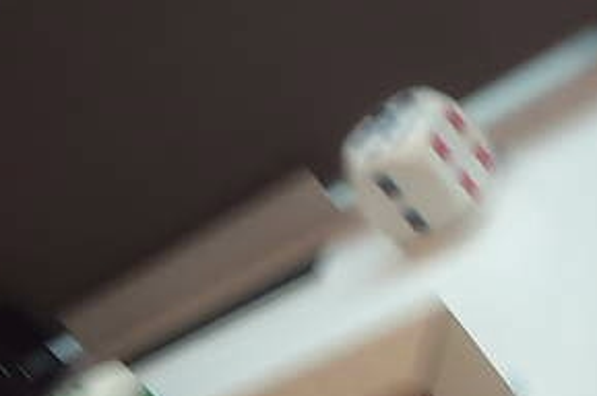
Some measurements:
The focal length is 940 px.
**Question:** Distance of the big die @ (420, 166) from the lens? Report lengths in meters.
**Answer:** Estimated at 0.645 meters.

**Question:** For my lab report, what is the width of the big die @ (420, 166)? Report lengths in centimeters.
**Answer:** 10.2 centimeters

